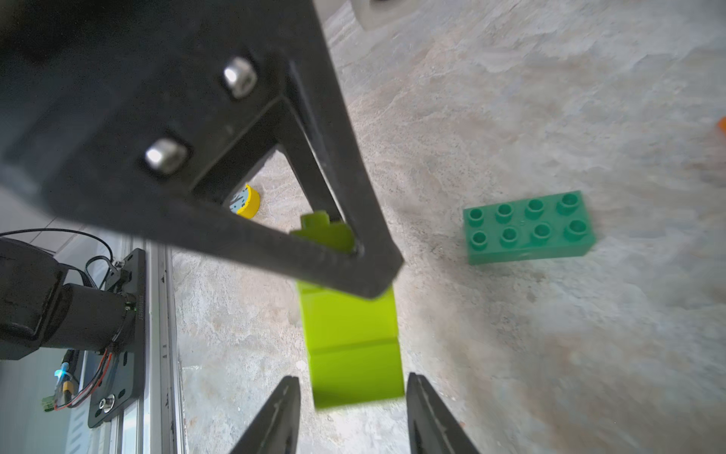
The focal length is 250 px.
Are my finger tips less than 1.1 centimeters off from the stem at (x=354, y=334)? No.
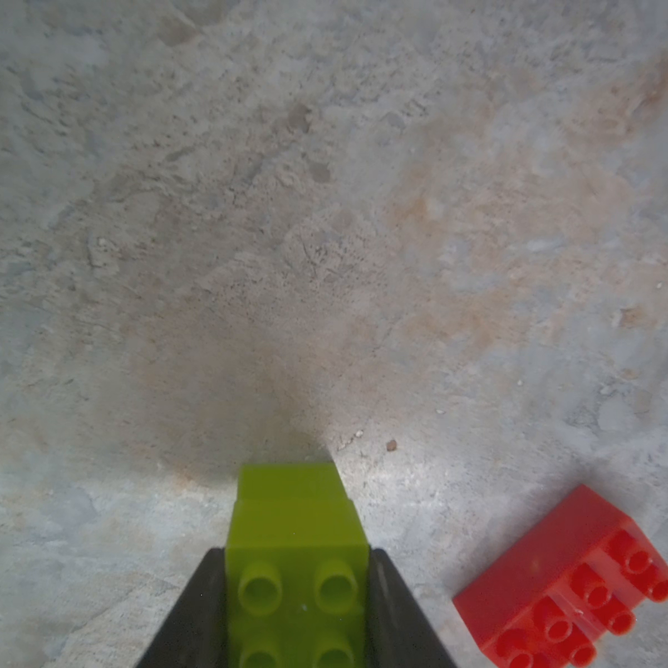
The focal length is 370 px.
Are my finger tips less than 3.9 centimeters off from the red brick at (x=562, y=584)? No.
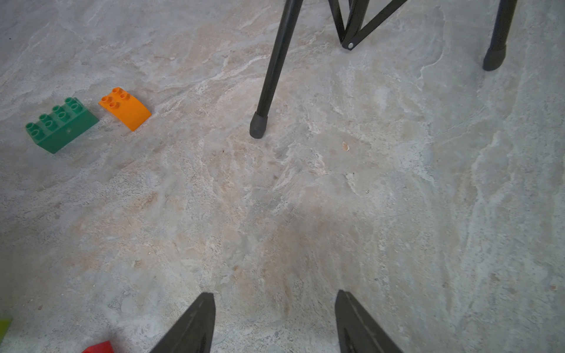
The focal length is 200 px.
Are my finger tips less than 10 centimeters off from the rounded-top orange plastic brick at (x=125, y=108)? No.
